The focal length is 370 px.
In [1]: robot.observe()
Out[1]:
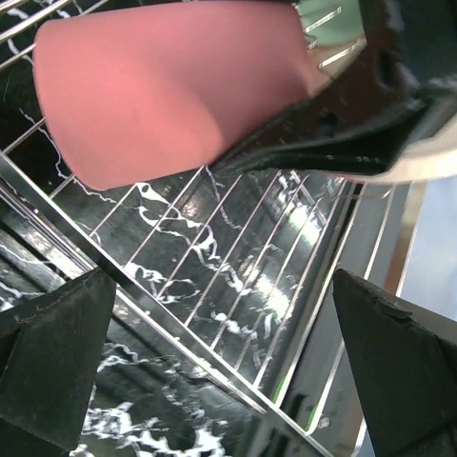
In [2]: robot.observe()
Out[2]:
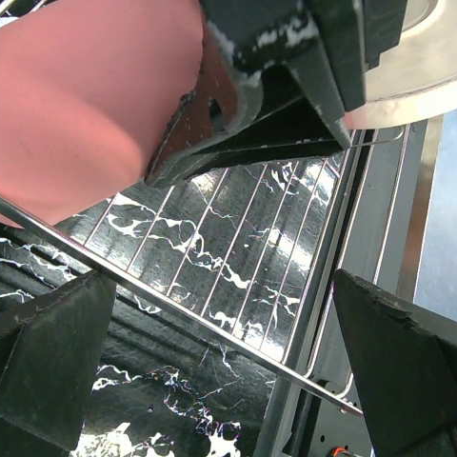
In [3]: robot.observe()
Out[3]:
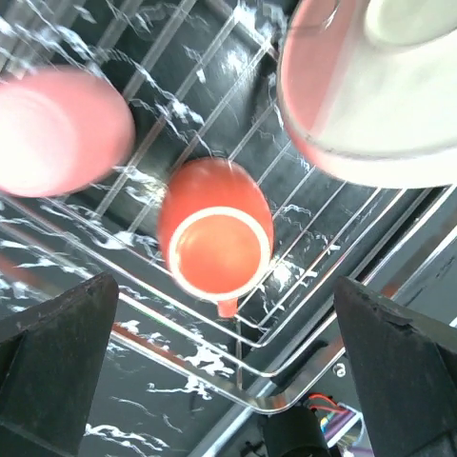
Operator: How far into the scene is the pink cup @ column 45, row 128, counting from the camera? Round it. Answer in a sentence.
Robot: The pink cup @ column 45, row 128 is at a depth of 17 cm.
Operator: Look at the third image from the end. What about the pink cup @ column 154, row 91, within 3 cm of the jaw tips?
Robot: Nope
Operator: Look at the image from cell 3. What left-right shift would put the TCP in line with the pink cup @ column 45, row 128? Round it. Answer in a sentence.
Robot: To line the gripper up with the pink cup @ column 45, row 128, it needs to move 9 cm left.
